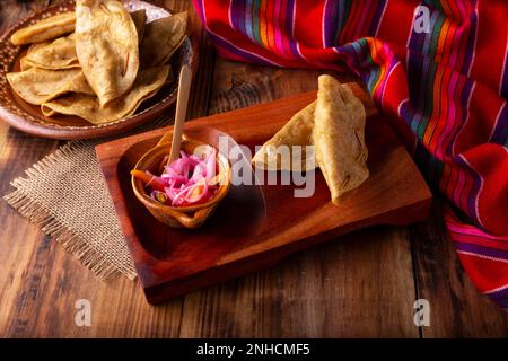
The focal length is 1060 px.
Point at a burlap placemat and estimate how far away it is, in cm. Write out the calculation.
Position in the image: (76, 207)
Opposite edges: (44, 157), (131, 279)
Span in the image = √((131 − 44)² + (279 − 157)²) = 150 px
True span ≈ 16.0 cm
Depth = focal length × true span / span in the image = 1060 × 16.0 / 150 = 113.1 cm
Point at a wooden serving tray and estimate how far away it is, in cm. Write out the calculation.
Position in the image: (259, 207)
Opposite edges: (123, 231), (419, 173)
Span in the image = √((419 − 123)² + (231 − 173)²) = 302 px
True span ≈ 30.2 cm
Depth = focal length × true span / span in the image = 1060 × 30.2 / 302 = 106.0 cm
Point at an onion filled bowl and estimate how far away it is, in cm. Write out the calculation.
Position in the image: (182, 183)
Opposite edges: (133, 191), (230, 174)
Span in the image = √((230 − 133)² + (191 − 174)²) = 98 px
True span ≈ 9.7 cm
Depth = focal length × true span / span in the image = 1060 × 9.7 / 98 = 104.9 cm
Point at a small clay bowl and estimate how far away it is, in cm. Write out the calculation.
Position in the image: (180, 212)
Opposite edges: (136, 166), (217, 205)
Span in the image = √((217 − 136)² + (205 − 166)²) = 90 px
True span ≈ 8.8 cm
Depth = focal length × true span / span in the image = 1060 × 8.8 / 90 = 103.6 cm
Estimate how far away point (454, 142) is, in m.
1.145
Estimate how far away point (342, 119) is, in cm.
108.0
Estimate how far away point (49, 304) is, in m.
1.053
